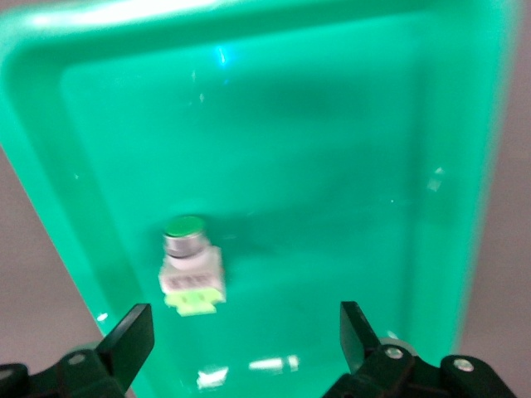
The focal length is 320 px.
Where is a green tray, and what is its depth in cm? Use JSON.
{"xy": [332, 124], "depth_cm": 20.4}
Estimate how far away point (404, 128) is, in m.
0.209
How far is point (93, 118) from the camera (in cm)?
18.9
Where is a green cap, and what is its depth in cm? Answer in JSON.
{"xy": [184, 226], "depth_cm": 21.3}
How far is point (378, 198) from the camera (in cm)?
23.0
